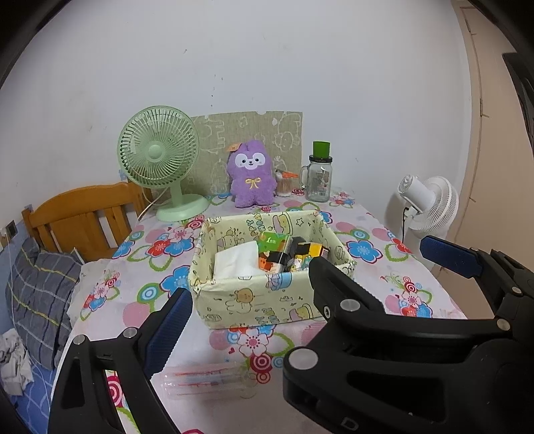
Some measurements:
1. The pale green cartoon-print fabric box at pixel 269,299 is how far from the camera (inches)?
9.0 in.
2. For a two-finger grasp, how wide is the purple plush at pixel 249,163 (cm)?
12.4 cm.
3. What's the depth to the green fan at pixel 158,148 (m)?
0.396 m.
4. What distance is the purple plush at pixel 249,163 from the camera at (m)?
0.585 m.
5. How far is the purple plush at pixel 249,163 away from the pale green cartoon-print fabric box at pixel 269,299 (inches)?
18.1 in.
